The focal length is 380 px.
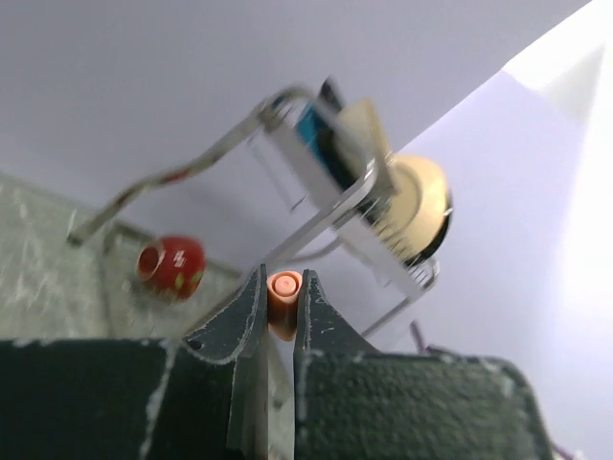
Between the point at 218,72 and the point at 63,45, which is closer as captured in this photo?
the point at 63,45

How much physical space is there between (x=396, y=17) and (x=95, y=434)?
2.575 feet

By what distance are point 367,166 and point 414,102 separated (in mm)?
582

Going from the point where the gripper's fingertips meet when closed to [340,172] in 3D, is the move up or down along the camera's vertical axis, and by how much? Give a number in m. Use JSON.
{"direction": "up", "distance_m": 0.092}

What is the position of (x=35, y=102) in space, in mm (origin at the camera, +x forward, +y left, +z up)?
(511, 372, 180)

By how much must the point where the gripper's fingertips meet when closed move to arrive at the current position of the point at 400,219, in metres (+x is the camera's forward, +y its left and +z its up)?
(0.441, -0.156, 0.037)

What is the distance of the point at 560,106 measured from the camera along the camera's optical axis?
2.791ft

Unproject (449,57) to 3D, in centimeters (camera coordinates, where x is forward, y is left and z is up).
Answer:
(81.8, -31.8, 38.6)

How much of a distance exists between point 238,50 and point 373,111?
246 millimetres

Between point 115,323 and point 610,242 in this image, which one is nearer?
point 115,323

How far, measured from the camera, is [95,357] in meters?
0.034

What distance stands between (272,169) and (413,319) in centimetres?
46.0

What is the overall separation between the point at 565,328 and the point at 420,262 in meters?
0.353

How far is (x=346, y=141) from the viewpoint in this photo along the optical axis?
419 mm

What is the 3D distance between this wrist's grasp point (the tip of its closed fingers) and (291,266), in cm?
71.2

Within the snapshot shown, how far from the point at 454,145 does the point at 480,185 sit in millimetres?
125

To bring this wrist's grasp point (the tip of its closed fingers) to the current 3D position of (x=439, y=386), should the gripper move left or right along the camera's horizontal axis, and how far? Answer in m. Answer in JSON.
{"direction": "right", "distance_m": 0.017}

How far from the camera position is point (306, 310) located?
0.323 feet

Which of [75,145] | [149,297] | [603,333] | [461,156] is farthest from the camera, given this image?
[461,156]

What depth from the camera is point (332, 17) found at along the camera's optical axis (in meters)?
0.619

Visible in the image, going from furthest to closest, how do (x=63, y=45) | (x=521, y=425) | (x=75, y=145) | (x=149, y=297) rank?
(x=149, y=297), (x=75, y=145), (x=63, y=45), (x=521, y=425)

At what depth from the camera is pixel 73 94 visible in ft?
1.724

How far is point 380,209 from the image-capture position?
1.870 ft

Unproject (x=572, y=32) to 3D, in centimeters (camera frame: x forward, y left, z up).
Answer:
(89.8, -64.6, 48.4)

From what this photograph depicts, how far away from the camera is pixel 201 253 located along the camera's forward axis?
0.600 metres

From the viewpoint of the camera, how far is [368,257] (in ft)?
1.553

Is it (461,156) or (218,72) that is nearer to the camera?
(218,72)
